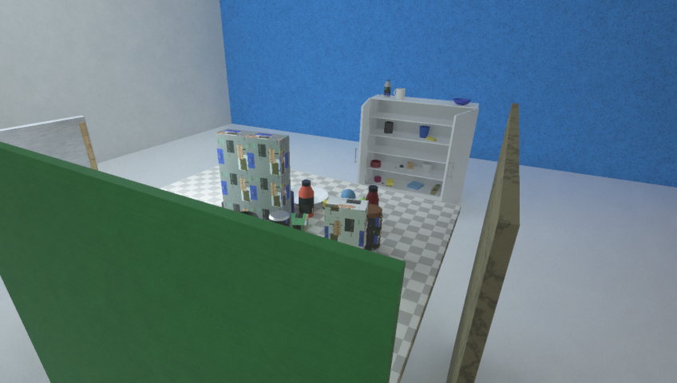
[request] What's the distance from my viewpoint to point <357, 227>?
[reply] 0.85 m
[request] Could you work out the distance between the box at pixel <346, 220> and point <273, 164>?
[reply] 0.24 m
[request] what is distance of point <261, 178> to the camera
[reply] 0.90 m
[request] Compare the bottle at pixel <306, 199> with the box at pixel <346, 220>: which one is closer to the camera?
[reply] the box
[request] Which is at less depth: point <231, 204> or point <160, 282>?
[reply] point <160, 282>
[request] Which of point <49, 159> and point <273, 164> is at the front, depth-wise?
[reply] point <49, 159>
[request] What depth does the camera see point <292, 181> at?
[reply] 1.41 m
